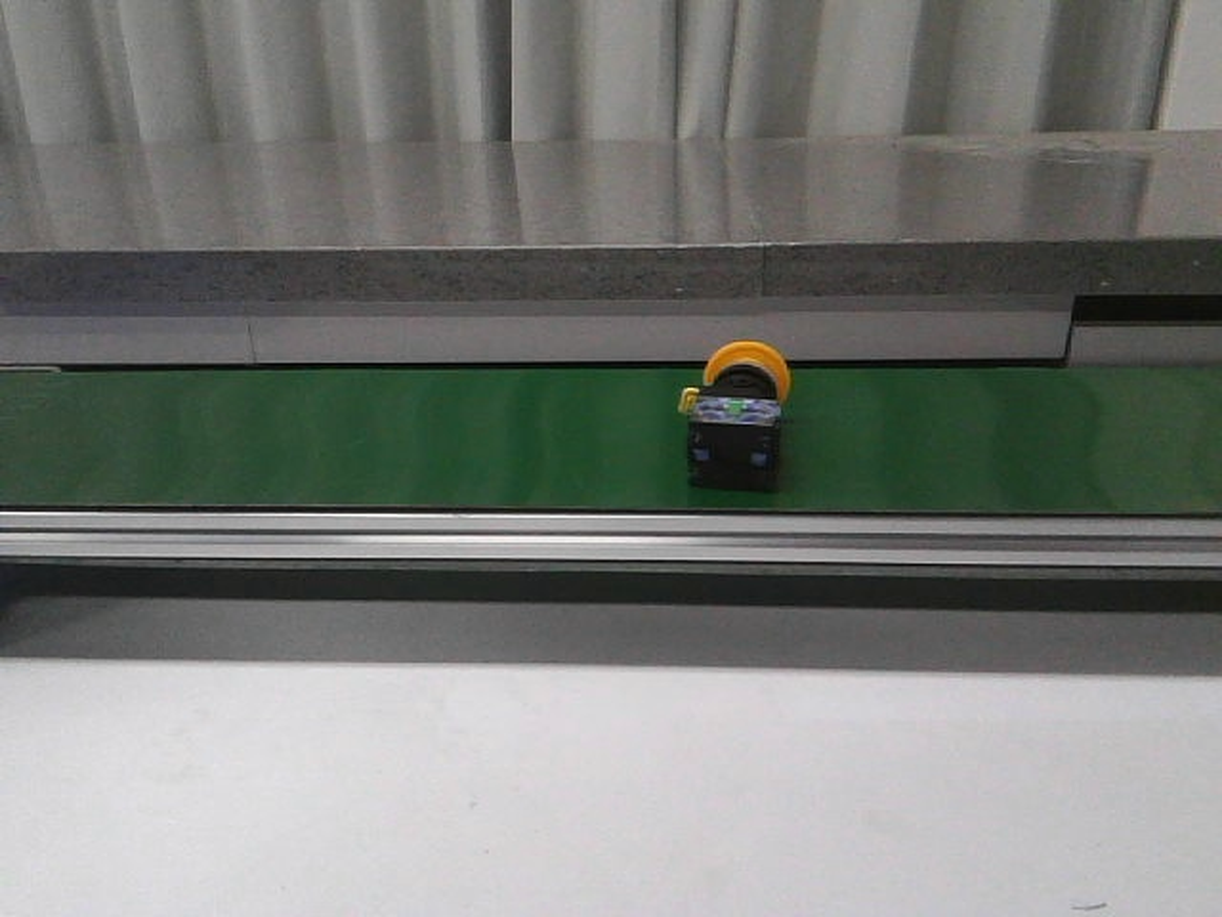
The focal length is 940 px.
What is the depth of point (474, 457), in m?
0.400
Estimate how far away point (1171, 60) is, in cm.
117.3
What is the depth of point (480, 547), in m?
0.368
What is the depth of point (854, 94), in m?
1.227
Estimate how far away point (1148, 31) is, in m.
1.157
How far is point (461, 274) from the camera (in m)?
0.656
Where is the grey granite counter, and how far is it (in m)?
(84, 222), 1.301 m
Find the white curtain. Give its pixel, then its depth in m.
(73, 71), 1.254 m
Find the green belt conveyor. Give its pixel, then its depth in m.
(527, 465), 0.391 m
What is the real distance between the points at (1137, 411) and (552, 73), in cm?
97.4
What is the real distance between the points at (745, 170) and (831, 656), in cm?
98.0
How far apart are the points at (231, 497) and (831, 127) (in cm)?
108.3
